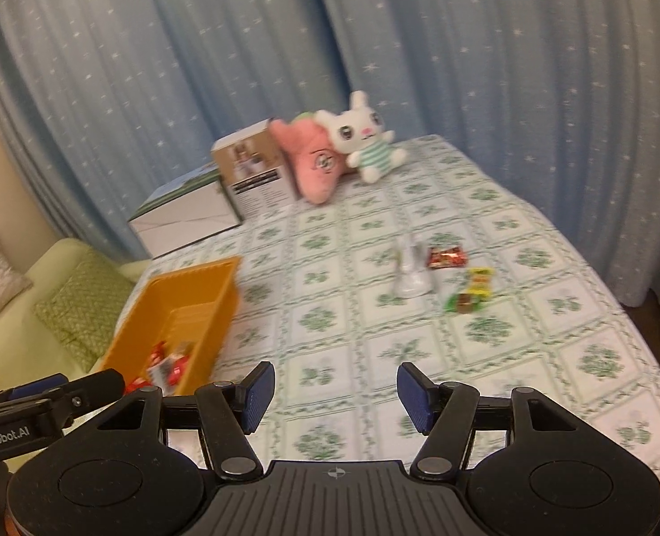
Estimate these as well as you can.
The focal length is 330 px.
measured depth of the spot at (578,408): 22.8 centimetres
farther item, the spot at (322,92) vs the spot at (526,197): the spot at (526,197)
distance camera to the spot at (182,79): 85.2 centimetres
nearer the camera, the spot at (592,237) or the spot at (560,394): the spot at (560,394)
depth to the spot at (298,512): 4.3 centimetres
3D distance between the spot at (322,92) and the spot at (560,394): 80.1 centimetres
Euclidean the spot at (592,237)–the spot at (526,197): 38.0 centimetres
